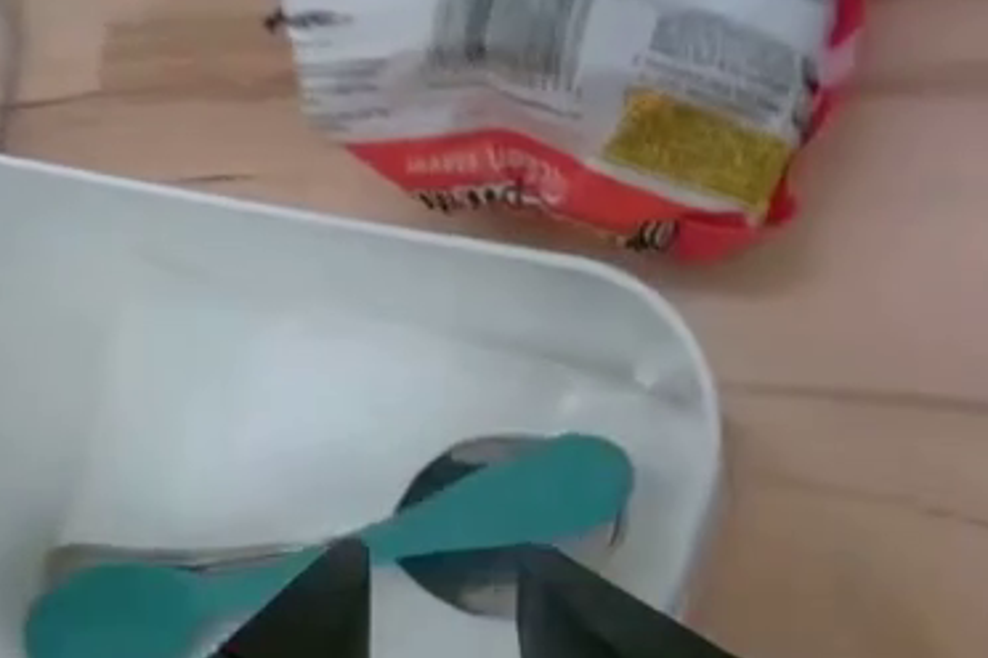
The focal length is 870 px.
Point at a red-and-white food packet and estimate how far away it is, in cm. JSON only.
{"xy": [582, 72], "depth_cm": 15.4}
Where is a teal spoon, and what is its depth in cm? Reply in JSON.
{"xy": [484, 508], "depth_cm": 17.6}
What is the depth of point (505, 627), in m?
0.199
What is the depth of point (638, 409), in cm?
18.4
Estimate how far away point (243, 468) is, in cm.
23.7
